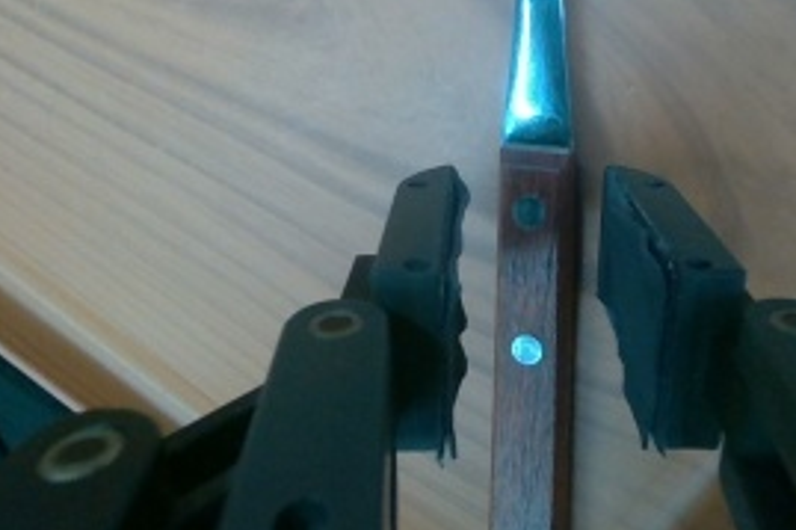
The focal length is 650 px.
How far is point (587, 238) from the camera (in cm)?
10.4
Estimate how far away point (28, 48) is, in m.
0.156
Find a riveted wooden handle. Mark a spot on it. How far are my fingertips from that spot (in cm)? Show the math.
Where the fingertips would meet: pixel (526, 218), depth ≈ 11.2 cm
Riveted wooden handle: pixel (534, 327), depth ≈ 9.7 cm
Forward = object depth - fingertip depth = 9.7 - 11.2 = -1.5 cm
Right of the fingertips ≈ 0.0 cm
Down from the fingertips ≈ 1.6 cm
Total distance = sqrt(forward^2 + right^2 + down^2) = sqrt((-1.5)^2 + 0.0^2 + 1.6^2) = 2.2 cm
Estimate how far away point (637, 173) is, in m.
0.111
